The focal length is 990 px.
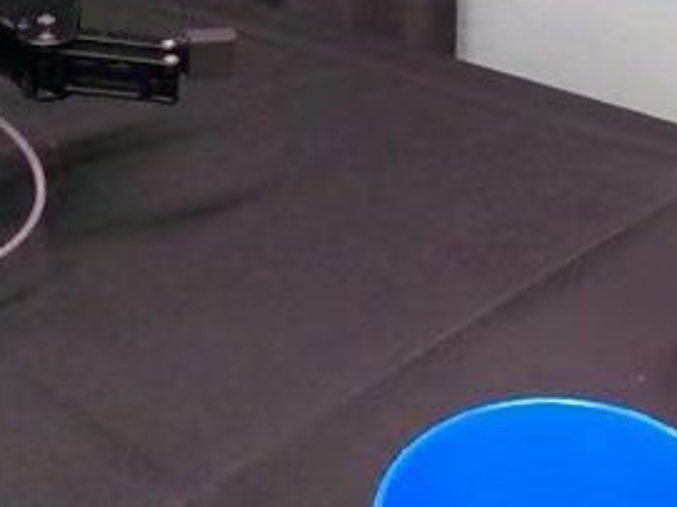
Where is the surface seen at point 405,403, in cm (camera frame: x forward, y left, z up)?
(32.3, -2.3, -4.9)

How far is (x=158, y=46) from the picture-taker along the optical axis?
37.2 cm

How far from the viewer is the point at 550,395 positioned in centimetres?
32.2

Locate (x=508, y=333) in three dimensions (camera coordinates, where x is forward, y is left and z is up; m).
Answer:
(0.355, -0.063, -0.029)

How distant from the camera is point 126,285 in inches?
15.88

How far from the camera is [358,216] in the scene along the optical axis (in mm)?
447

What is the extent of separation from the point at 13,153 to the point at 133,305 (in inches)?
7.00

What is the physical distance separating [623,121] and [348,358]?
0.26m

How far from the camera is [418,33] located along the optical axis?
3.065 ft

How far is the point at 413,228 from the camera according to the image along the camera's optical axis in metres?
0.43

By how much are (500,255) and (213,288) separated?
117 millimetres

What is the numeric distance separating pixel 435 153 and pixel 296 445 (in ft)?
0.76

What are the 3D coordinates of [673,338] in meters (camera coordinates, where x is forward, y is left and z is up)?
(0.346, -0.122, -0.031)

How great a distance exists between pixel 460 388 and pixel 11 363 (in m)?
0.16

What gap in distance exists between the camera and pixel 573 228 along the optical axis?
0.42 metres

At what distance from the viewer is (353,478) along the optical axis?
0.29 meters

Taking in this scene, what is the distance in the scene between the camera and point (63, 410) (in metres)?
0.33
